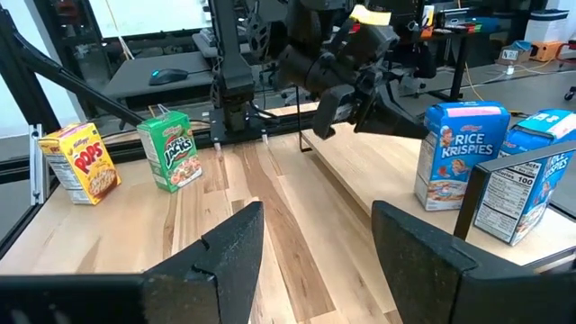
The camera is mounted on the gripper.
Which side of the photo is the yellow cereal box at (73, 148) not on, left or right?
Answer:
right
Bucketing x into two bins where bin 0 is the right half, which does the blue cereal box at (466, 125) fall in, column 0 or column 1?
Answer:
column 0
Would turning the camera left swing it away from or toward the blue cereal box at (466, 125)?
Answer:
away from
